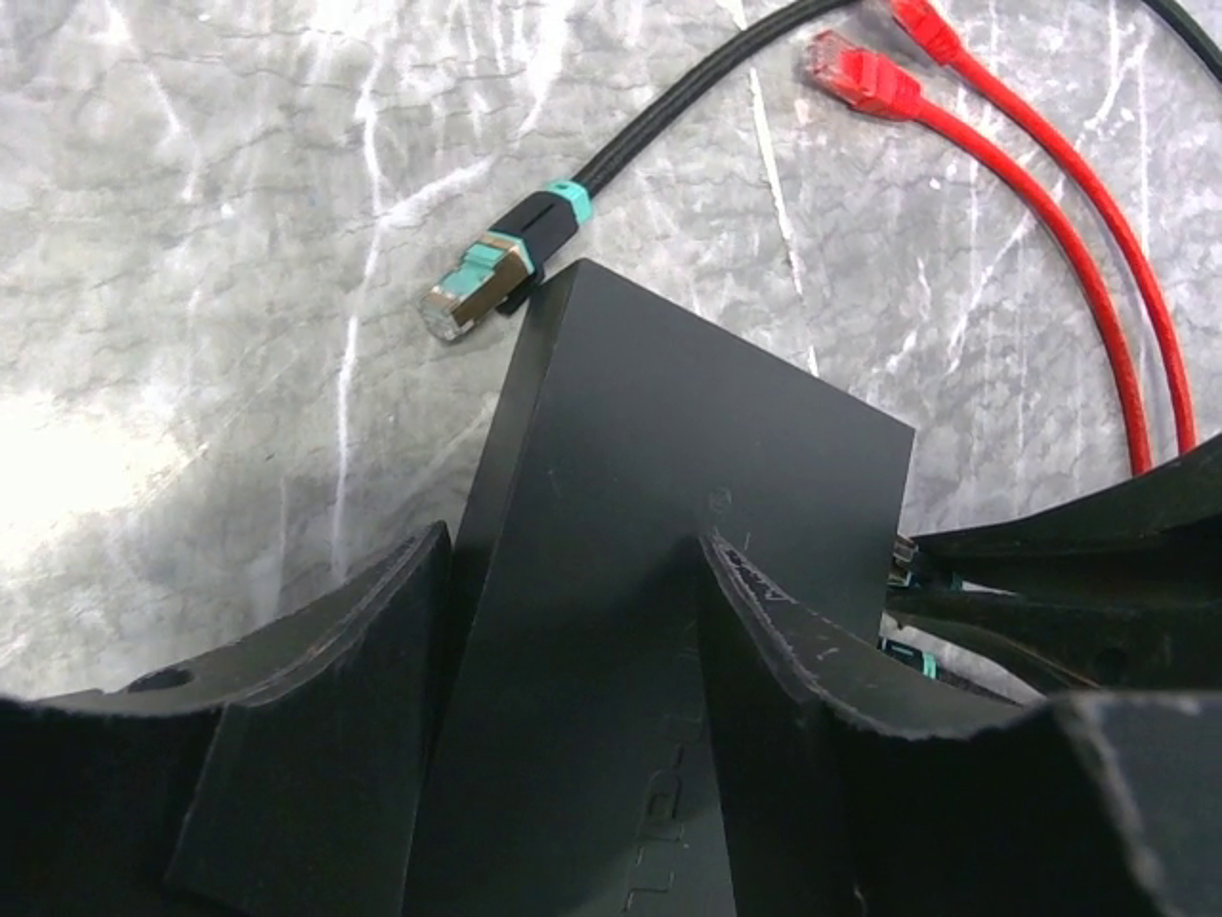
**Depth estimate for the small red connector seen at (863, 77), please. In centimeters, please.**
21.0 centimeters

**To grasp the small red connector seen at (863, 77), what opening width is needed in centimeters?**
1.5 centimeters

